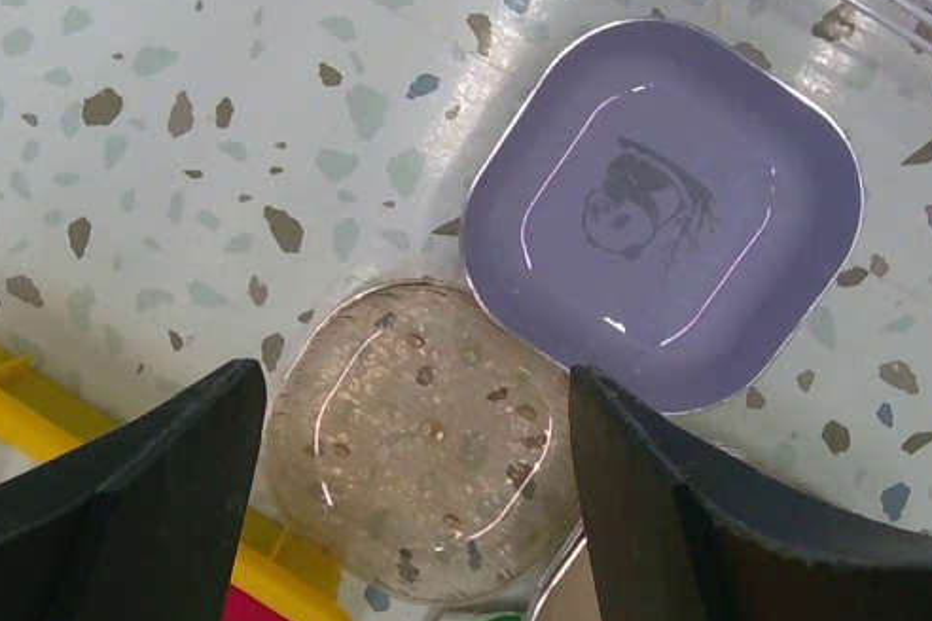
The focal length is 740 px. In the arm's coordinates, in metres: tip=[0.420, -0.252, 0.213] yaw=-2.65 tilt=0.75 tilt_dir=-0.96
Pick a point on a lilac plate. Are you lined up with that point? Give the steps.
Lilac plate: pixel (663, 209)
Going straight down, the gripper lands at: (470, 276)
Offset right in the picture ≈ 0.084 m
Offset up in the picture ≈ 0.028 m
Picture right, in the arm's axes = (cos(yaw), sin(yaw)) = (cos(-2.65), sin(-2.65)) = (-0.882, -0.472)
Picture up, in the arm's axes = (-sin(yaw), cos(yaw)) = (0.472, -0.882)
Move = offset right * picture right + offset up * picture up = 0.084 * (-0.882, -0.472) + 0.028 * (0.472, -0.882) = (-0.061, -0.064) m
Target = tip + move = (0.420, -0.252) + (-0.061, -0.064) = (0.359, -0.316) m
Distance to move = sqrt((-0.061)^2 + (-0.064)^2) = 0.088 m
Lined up (within 0.02 m)? 0.088 >= 0.02, so no
